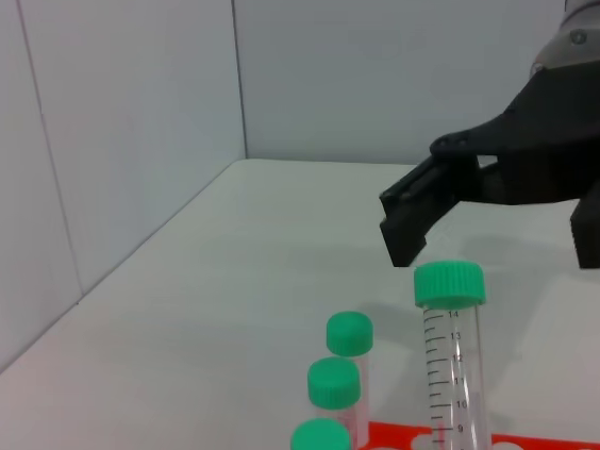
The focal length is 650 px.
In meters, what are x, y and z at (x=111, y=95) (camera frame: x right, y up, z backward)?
(-0.157, 0.108, -0.548)

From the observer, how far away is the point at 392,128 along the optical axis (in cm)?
79.8

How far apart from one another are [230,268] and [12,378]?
19.7 cm

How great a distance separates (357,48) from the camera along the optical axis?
76.5 centimetres

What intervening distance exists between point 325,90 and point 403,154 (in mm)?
126

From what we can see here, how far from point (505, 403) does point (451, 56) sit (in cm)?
46.3

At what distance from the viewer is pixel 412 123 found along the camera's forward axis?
0.789 m

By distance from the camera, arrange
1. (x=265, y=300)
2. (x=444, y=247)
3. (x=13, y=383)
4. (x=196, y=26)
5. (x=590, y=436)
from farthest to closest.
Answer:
1. (x=196, y=26)
2. (x=444, y=247)
3. (x=265, y=300)
4. (x=13, y=383)
5. (x=590, y=436)

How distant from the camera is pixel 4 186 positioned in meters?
0.439

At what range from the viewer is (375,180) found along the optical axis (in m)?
0.759

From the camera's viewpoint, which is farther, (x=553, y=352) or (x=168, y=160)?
(x=168, y=160)

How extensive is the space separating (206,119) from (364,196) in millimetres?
197

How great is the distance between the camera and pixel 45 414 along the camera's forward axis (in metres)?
0.409

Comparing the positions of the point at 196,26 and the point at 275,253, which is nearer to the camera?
the point at 275,253

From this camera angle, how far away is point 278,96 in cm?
81.2

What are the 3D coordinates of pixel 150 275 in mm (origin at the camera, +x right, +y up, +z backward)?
(-131, -44, -569)

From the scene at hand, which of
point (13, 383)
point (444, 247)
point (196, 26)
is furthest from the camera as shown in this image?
point (196, 26)

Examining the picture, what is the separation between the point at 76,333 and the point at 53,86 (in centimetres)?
18.2

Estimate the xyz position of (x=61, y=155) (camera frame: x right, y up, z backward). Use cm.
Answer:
(-17.9, 5.2, -49.3)

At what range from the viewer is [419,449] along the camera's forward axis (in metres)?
0.301

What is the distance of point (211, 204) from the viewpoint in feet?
2.324

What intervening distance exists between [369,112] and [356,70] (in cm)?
5.2

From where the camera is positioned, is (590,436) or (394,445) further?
(590,436)
